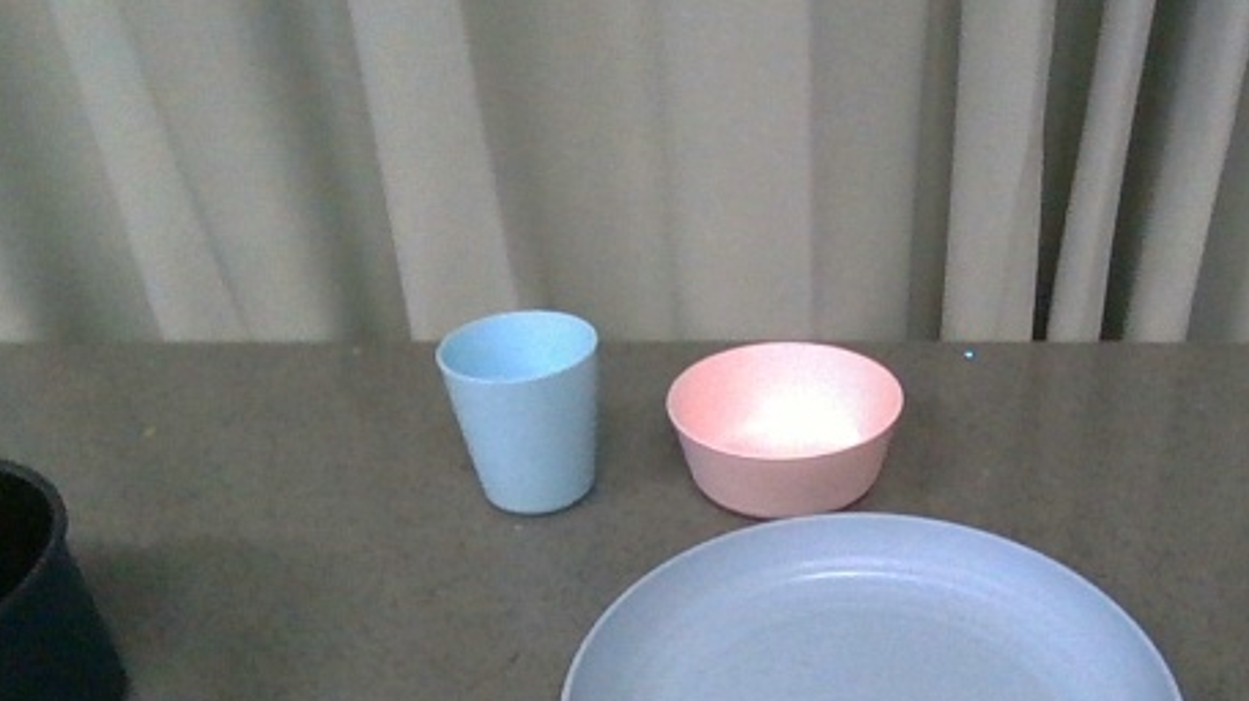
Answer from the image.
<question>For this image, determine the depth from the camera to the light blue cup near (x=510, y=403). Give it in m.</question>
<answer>Approximately 0.505 m.</answer>
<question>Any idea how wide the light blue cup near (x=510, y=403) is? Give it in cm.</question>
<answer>Close to 6.6 cm.</answer>
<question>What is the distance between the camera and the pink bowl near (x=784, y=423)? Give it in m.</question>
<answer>Roughly 0.607 m.</answer>
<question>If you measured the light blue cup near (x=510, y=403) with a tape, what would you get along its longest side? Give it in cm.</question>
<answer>10.1 cm or so.</answer>
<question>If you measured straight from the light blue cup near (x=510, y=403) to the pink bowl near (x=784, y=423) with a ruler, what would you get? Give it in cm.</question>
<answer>Estimated: 16.4 cm.</answer>
